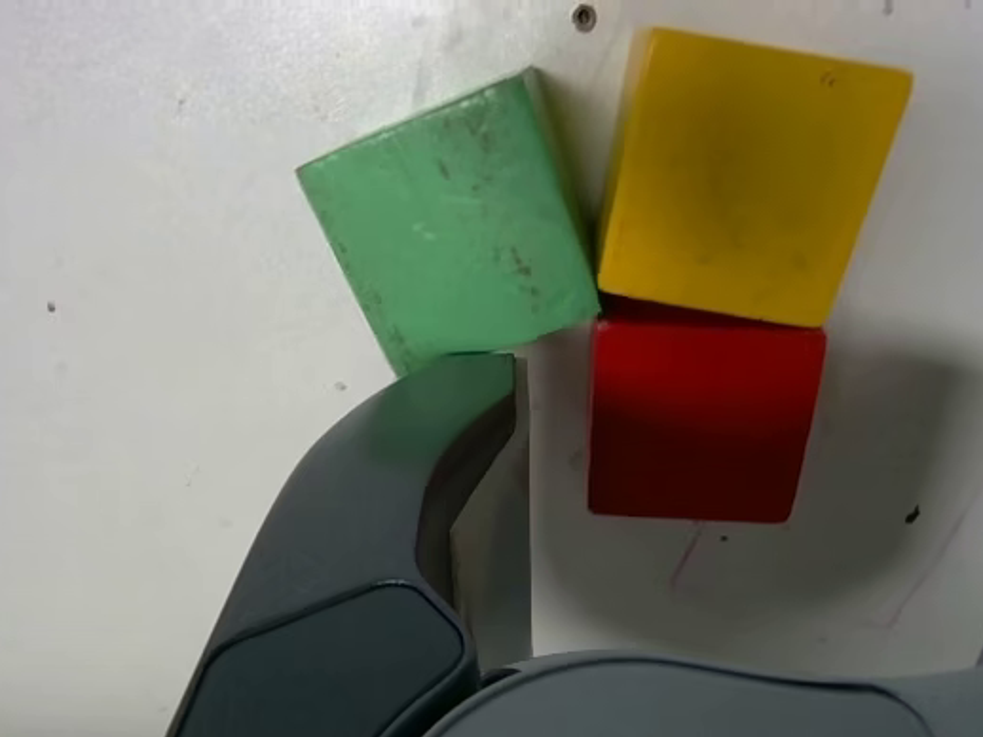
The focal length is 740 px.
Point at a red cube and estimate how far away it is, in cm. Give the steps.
Location: (697, 416)
Opposite edges: (591, 403), (809, 436)
Size in the image = sqrt((809 - 591)**2 + (436 - 403)**2) = 220 px
Physical size ~ 4.0 cm
Depth = focal length * physical size / size in the image = 740 * 4.0 / 220 = 13.5 cm
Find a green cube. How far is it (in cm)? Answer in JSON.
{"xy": [452, 215], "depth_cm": 12.3}
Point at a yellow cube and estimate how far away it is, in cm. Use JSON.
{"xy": [754, 171], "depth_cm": 11.7}
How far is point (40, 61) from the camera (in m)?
0.149
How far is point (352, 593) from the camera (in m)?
0.077
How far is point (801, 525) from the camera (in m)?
0.192
